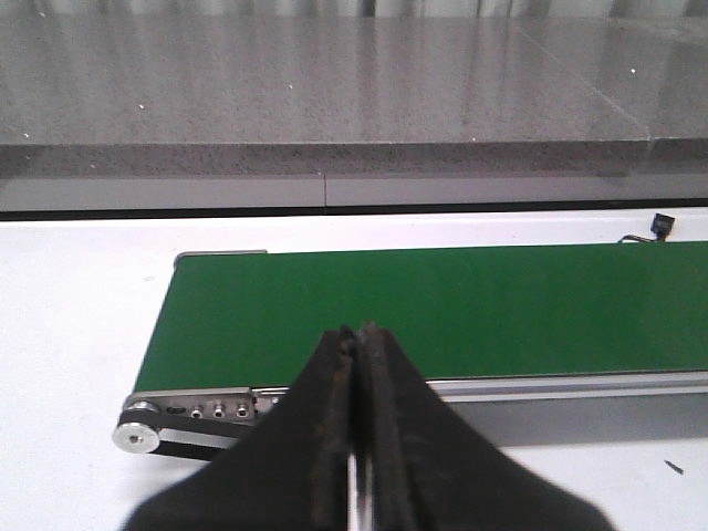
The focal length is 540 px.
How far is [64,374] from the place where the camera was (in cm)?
44.8

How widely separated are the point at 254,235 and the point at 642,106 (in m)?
0.526

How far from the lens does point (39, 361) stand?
46.0cm

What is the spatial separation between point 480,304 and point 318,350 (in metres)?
0.336

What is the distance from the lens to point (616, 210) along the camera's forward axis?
2.230 feet

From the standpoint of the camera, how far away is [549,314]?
1.353 ft

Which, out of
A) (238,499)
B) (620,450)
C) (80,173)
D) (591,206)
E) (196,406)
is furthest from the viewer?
(591,206)

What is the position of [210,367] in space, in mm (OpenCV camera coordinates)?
(-97, 85, 366)

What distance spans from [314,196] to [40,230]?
0.315 m

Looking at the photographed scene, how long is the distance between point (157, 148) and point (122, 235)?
0.354ft

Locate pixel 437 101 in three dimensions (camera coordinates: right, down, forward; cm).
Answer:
(11.0, -18.6, 72.5)

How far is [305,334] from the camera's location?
39.4 centimetres

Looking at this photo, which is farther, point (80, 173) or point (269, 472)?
point (80, 173)

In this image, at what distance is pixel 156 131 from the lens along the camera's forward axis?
0.622 meters

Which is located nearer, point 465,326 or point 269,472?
point 269,472

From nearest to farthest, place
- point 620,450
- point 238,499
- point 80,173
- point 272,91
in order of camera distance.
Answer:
point 238,499 < point 620,450 < point 80,173 < point 272,91

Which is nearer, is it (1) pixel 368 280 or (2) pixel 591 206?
(1) pixel 368 280

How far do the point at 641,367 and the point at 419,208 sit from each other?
34.9 centimetres

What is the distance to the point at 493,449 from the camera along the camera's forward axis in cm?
6.9

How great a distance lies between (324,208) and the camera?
66.7cm

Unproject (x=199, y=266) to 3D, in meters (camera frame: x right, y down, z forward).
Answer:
(-0.131, 0.021, 0.460)

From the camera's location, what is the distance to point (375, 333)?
111 millimetres

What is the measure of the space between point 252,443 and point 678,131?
2.335ft
